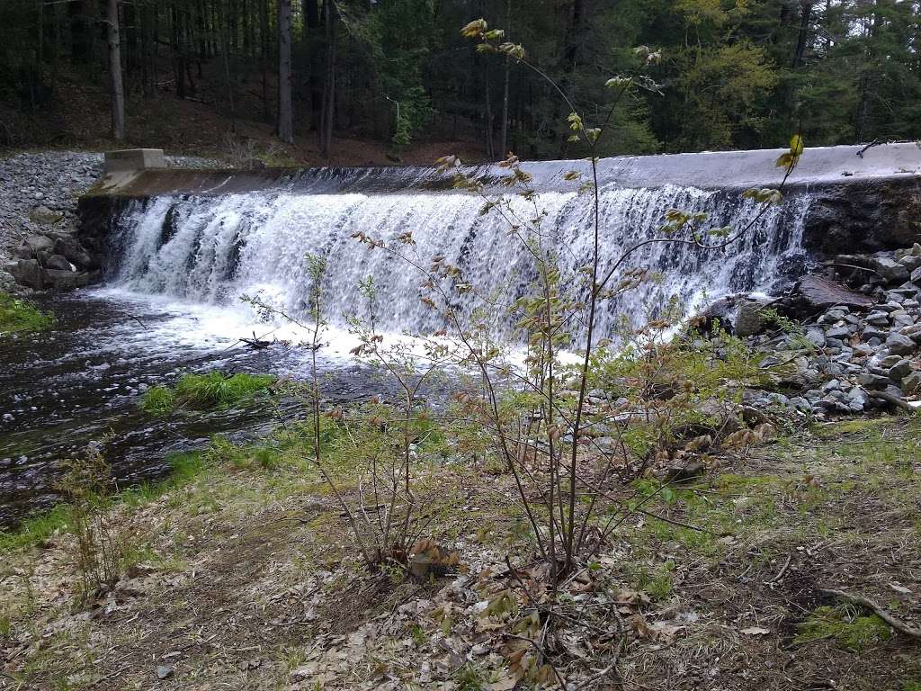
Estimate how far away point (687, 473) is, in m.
3.441
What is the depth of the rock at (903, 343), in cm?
517.6
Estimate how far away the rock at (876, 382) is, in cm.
469.1
